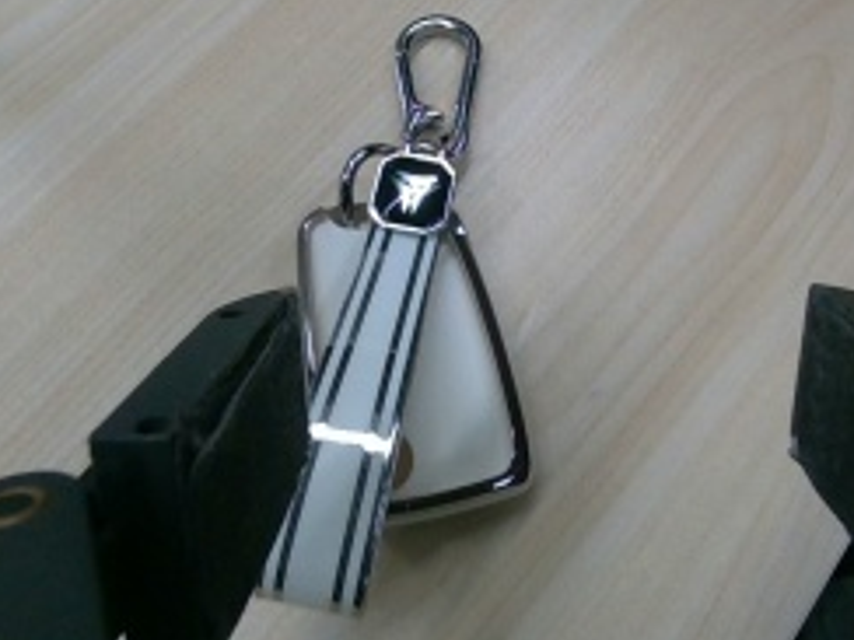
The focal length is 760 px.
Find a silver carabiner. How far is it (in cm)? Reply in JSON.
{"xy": [428, 26], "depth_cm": 19.4}
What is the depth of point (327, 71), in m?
0.19
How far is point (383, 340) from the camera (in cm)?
13.8
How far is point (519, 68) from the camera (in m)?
0.19
